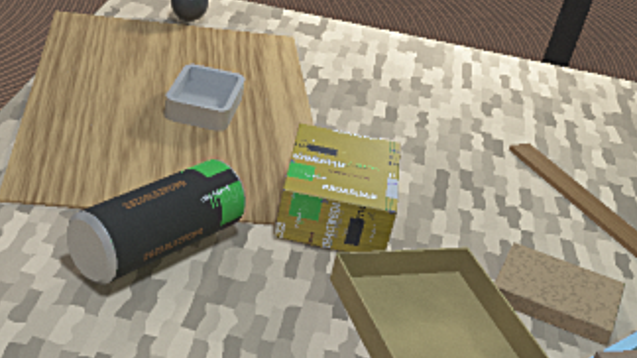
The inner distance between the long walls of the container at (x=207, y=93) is 0.050 meters.
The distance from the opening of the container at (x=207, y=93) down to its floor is 0.015 meters.
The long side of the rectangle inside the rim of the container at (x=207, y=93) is 0.074 meters.
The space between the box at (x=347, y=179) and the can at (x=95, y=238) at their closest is 0.026 meters.
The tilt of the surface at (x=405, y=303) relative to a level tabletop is 0 deg.
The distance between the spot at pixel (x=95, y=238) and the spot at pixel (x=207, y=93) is 0.318 meters.
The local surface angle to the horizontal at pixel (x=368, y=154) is 0 deg.
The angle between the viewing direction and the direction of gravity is 60 deg.
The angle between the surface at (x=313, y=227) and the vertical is 0 deg.
